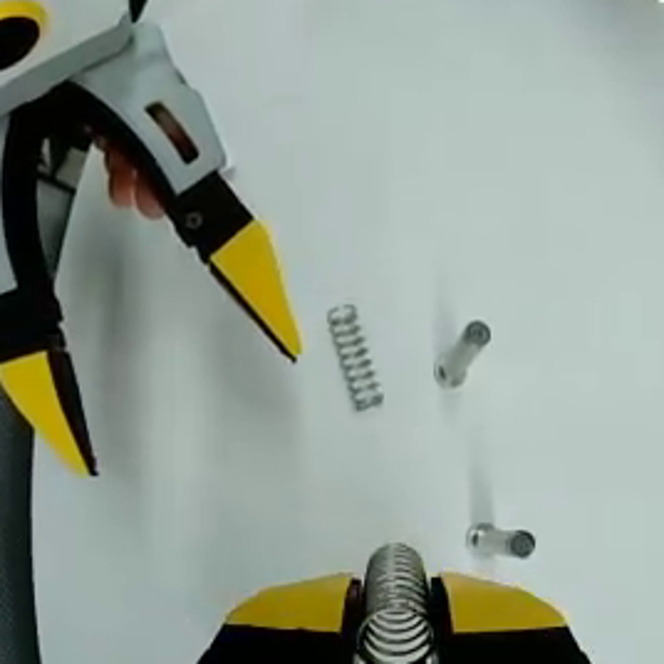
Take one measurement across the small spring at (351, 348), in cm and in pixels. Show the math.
Actual span ~ 5.5 cm
Edges: (338, 308), (370, 408)
Apparent span = sqrt((370 - 338)**2 + (408 - 308)**2) = 105 px
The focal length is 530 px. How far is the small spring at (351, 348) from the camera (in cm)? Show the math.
Depth = focal length * actual span / apparent span = 530 * 5.5 / 105 = 27.8 cm
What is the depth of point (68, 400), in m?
0.153
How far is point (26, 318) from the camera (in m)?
0.142
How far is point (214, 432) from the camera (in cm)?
24.9
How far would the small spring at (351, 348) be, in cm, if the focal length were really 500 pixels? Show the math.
Depth = focal length * actual span / apparent span = 500 * 5.5 / 105 = 26.2 cm
